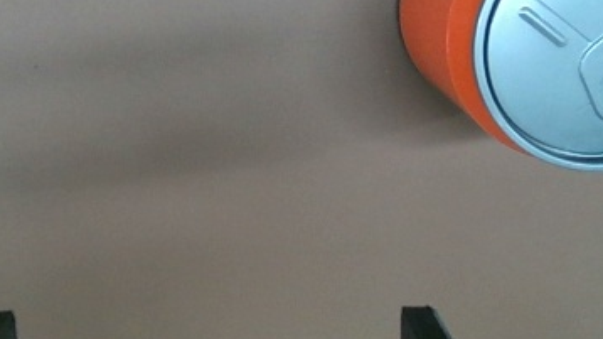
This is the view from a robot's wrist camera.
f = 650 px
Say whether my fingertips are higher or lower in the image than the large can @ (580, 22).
Lower
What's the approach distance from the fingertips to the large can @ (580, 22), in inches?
9.5 inches
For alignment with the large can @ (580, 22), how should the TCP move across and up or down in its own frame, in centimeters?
Right 21.4 centimeters, up 6.7 centimeters
